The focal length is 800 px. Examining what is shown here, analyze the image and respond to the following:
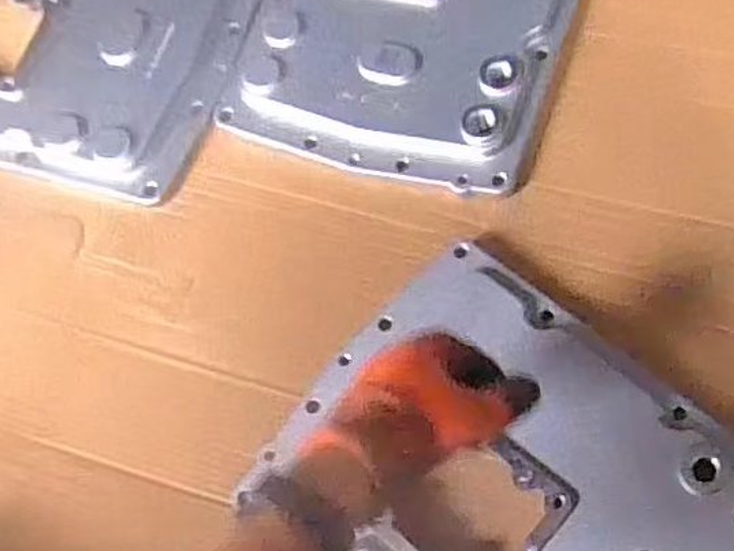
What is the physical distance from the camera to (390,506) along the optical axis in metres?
0.587

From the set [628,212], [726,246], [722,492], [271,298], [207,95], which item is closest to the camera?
[722,492]

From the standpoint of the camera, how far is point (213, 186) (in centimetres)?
78.8

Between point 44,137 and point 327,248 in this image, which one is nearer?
point 327,248

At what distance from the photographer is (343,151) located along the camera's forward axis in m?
0.760

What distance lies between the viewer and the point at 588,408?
56.7 cm

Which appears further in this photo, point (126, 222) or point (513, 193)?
point (126, 222)

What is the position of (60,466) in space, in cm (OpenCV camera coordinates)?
(-24.3, 16.3, 72.8)

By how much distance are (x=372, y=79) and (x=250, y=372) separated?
0.279m

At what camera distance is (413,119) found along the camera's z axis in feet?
2.429

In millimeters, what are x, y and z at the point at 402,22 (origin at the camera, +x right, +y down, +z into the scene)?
(40, -225, 776)

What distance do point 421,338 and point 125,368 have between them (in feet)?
1.174

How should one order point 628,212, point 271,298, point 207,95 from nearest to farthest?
point 628,212 < point 271,298 < point 207,95

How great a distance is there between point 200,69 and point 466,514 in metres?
0.492

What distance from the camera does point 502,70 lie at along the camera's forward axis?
724mm

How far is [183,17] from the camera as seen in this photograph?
33.68 inches

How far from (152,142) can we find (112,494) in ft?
1.030

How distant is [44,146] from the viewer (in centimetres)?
83.2

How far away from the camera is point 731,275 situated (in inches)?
23.24

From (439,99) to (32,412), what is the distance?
434 mm

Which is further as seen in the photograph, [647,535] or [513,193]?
[513,193]

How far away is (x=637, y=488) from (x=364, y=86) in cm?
43.2

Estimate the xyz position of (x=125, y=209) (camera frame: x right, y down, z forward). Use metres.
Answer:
(-0.203, -0.052, 0.801)
